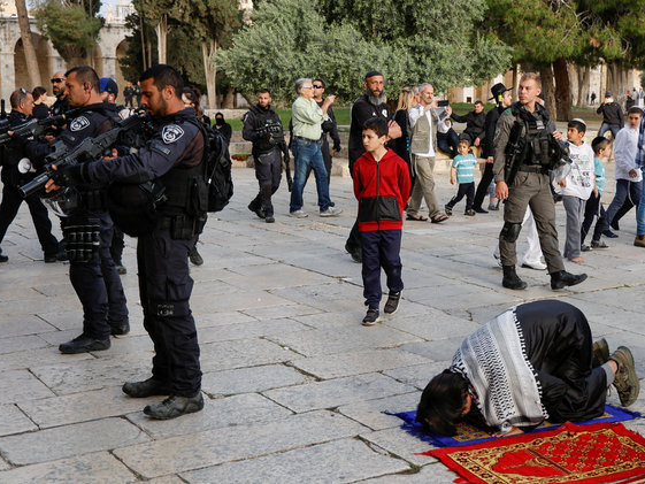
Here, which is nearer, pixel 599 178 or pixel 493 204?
pixel 599 178

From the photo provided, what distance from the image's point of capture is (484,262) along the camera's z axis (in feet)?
29.1

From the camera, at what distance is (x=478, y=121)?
587 inches

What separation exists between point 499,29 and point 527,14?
1.69m

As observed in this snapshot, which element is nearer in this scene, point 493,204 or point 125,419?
point 125,419

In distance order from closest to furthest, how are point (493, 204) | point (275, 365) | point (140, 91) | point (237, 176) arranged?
point (140, 91) < point (275, 365) < point (493, 204) < point (237, 176)

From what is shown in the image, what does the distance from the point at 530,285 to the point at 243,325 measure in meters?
2.84

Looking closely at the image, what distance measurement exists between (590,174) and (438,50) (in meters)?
12.5

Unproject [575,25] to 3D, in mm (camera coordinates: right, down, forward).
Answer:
(7988, -6826, 28026)

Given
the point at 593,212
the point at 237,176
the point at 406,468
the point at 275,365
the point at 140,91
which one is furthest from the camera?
the point at 237,176

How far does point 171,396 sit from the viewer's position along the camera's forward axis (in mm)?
4538

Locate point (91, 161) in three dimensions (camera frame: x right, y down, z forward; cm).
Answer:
(-116, -40, 444)

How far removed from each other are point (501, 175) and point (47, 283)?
403 centimetres

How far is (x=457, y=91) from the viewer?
224 ft

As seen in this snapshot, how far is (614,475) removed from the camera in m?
3.77

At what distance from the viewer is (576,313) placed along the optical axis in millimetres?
4322

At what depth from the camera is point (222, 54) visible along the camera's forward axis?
22887 mm

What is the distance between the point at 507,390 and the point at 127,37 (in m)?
48.7

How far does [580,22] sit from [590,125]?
134 inches

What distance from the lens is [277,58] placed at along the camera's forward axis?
21.5 meters

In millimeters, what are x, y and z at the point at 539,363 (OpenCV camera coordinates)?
(1050, 589, 4287)

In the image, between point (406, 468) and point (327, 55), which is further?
point (327, 55)

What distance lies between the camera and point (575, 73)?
212ft
